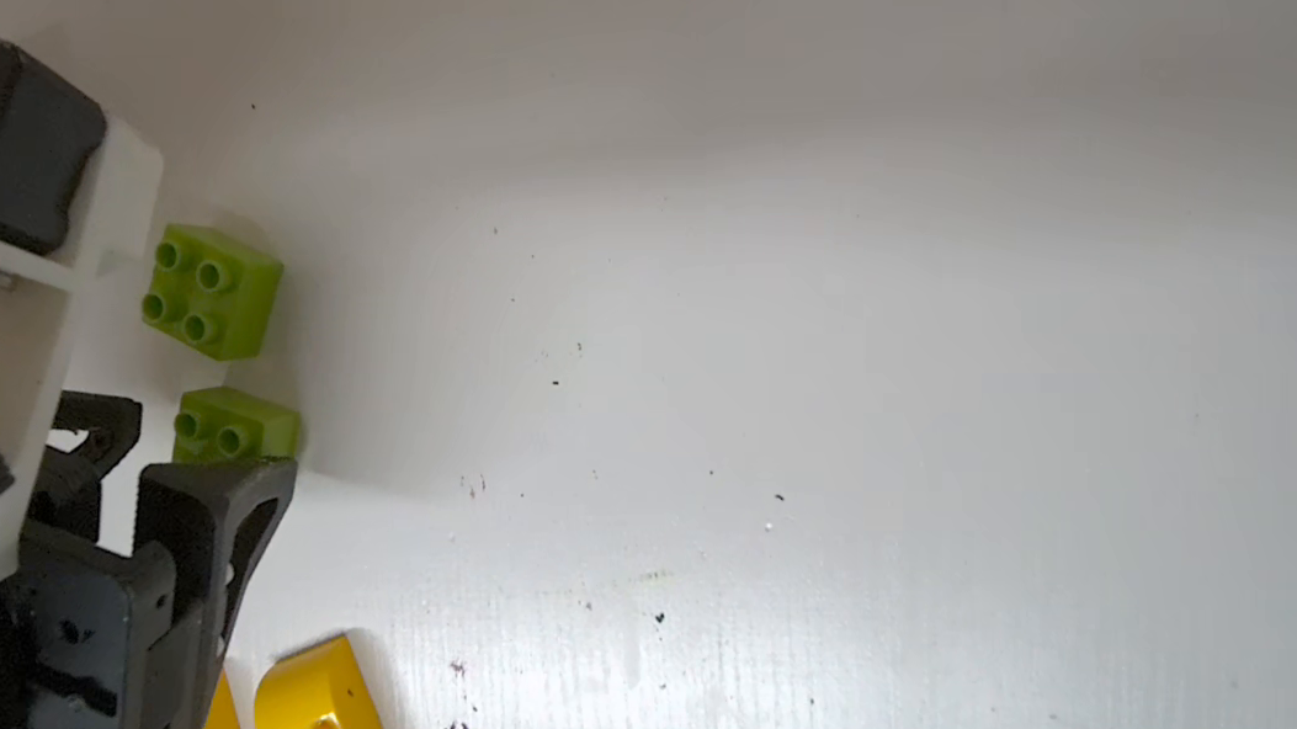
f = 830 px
Question: Depth to the lime green brick @ (216, 276), please. Report lengths in inches. Format: JSON
Answer: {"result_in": 10.1}

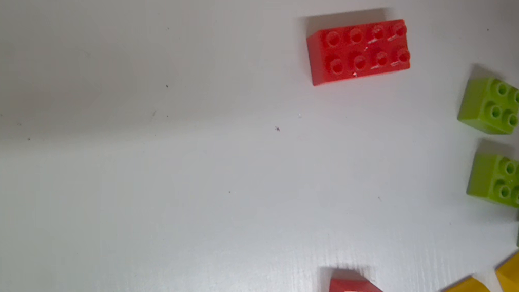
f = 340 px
Question: Depth to the small red plastic brick @ (362, 50), please. Report lengths in inches. Format: JSON
Answer: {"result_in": 9.0}

